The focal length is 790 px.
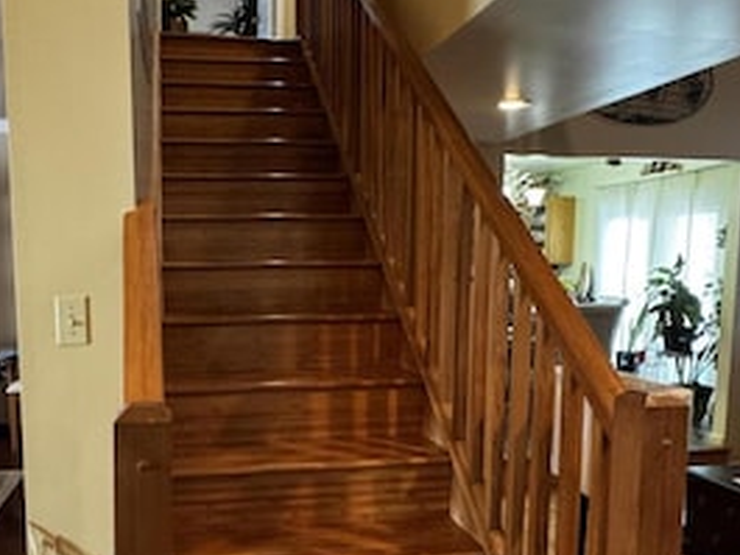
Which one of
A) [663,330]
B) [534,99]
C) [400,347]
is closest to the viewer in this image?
[400,347]

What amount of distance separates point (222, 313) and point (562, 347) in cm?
137

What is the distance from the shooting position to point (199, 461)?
6.94 ft

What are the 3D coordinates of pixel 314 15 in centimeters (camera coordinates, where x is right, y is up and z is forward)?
(-31, 131, 413)

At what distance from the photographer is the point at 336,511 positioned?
2106 mm

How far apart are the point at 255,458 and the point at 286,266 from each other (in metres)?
0.81

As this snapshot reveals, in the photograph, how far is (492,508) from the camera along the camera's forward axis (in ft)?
6.60

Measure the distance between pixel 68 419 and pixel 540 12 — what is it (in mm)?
1737

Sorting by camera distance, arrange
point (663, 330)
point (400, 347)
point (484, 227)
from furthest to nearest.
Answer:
point (663, 330) > point (400, 347) > point (484, 227)

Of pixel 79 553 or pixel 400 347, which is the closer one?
pixel 79 553

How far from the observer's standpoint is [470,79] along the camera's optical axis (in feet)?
10.8

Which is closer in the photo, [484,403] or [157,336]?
[157,336]

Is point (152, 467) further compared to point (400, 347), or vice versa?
point (400, 347)

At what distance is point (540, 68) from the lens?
3122 millimetres

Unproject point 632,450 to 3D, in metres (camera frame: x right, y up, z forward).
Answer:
(0.46, -0.32, 1.44)

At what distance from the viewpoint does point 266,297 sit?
9.03ft

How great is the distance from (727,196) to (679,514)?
4.95 metres

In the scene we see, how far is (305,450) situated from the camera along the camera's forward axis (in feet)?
7.39

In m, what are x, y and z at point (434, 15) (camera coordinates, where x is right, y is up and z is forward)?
(0.20, 0.89, 2.85)

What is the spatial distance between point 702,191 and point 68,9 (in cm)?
607

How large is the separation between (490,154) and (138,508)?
169 inches

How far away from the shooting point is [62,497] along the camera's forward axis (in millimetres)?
1799

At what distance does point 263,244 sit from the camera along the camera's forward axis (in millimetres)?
2972
